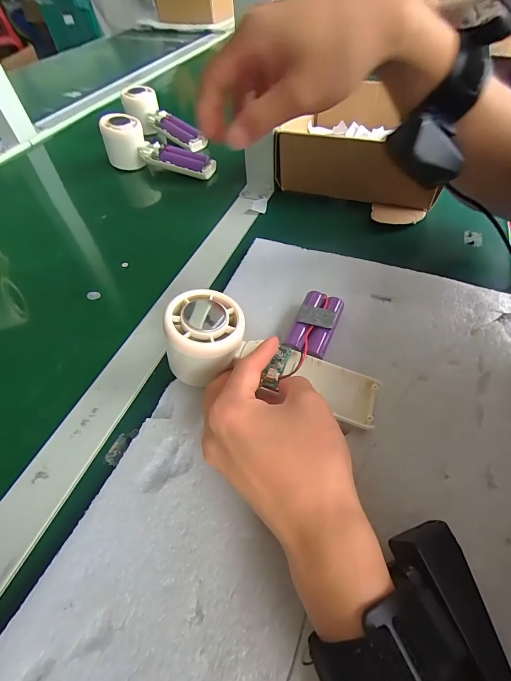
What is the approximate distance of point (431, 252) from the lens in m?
0.393

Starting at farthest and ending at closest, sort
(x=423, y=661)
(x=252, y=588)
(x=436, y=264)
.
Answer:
(x=436, y=264) → (x=252, y=588) → (x=423, y=661)

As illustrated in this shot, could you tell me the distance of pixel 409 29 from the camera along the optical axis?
208mm

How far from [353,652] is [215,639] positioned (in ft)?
0.279

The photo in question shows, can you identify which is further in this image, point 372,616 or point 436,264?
point 436,264

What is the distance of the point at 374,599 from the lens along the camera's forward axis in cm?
12.2

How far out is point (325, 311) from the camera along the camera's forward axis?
28.0 cm

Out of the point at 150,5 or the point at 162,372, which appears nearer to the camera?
the point at 162,372

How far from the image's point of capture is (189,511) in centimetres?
20.6

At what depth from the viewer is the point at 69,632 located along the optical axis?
0.168m

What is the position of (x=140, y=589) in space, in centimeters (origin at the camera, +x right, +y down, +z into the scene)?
(-6.4, 14.0, 18.0)

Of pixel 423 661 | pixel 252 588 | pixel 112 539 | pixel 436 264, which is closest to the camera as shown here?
pixel 423 661

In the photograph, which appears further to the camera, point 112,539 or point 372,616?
point 112,539

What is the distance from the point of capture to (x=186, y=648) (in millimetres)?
163

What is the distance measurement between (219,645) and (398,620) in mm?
102

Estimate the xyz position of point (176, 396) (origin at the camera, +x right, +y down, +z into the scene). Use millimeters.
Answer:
(-61, 45, 258)

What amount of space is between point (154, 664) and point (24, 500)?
135 mm

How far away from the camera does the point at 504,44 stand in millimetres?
1027

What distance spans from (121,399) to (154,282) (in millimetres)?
617

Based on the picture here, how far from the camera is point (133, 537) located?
197 mm

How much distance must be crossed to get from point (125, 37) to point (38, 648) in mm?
1433

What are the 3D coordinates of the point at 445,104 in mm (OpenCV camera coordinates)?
(138, -170, 240)

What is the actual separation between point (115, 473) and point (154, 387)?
73 millimetres
